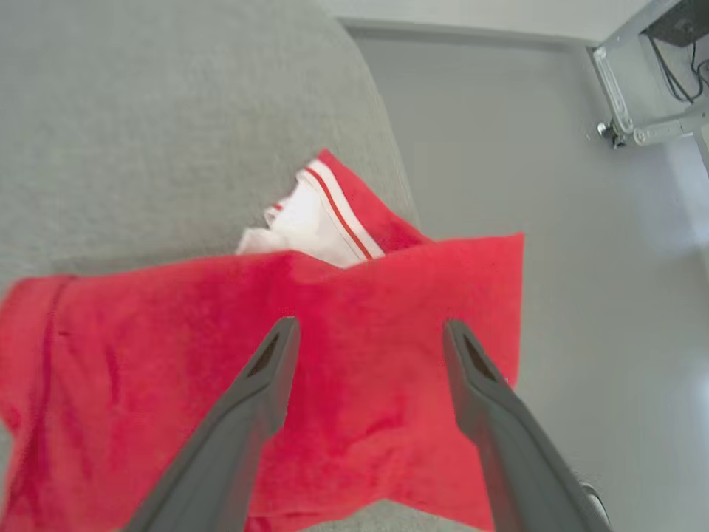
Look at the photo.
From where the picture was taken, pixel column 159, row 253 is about 20.1 cm away.
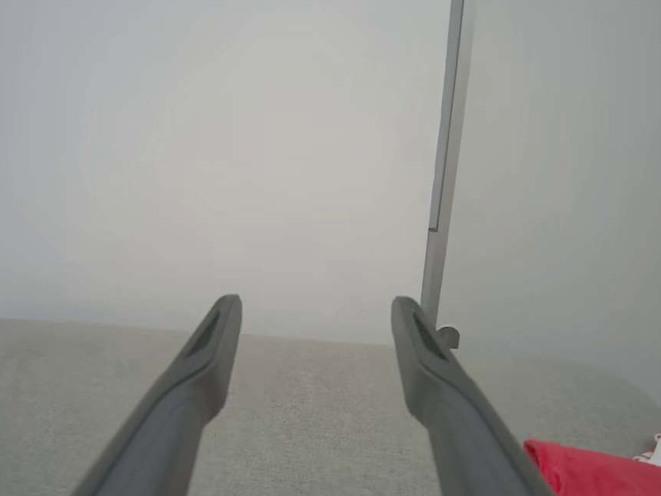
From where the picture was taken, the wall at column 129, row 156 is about 61.7 cm away.
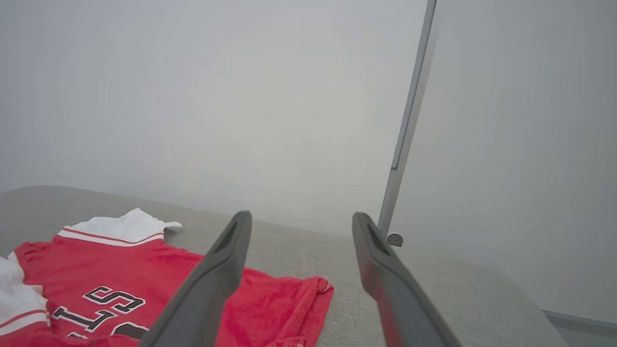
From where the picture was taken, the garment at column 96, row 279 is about 28.6 cm away.
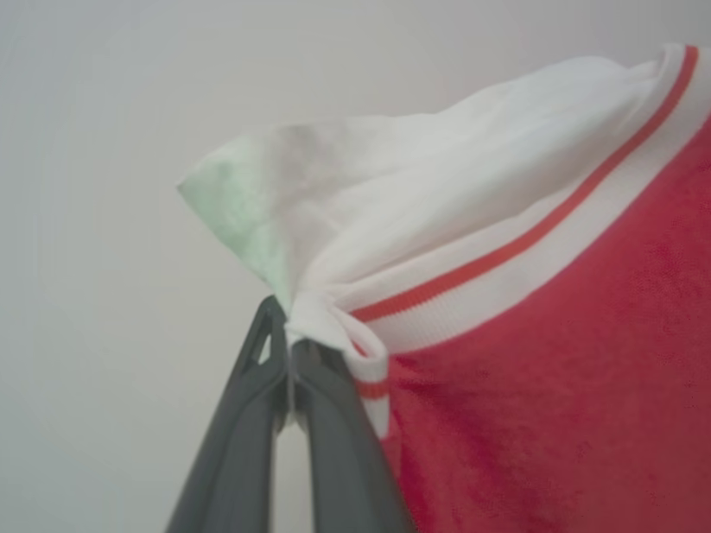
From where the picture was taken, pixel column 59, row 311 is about 24.8 cm away.
